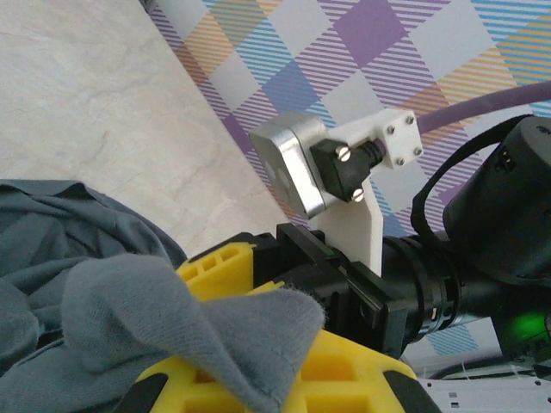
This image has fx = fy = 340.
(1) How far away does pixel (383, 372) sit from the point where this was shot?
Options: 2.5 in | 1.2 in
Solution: 2.5 in
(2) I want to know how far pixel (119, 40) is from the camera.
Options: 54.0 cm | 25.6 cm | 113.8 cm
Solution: 54.0 cm
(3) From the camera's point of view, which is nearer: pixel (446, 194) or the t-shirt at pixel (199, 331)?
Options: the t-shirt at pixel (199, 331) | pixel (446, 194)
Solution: the t-shirt at pixel (199, 331)
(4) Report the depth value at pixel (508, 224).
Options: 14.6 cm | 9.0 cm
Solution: 14.6 cm
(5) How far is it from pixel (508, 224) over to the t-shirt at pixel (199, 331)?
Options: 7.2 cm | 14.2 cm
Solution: 14.2 cm
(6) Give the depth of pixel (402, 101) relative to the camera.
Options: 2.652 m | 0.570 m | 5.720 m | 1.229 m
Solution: 0.570 m
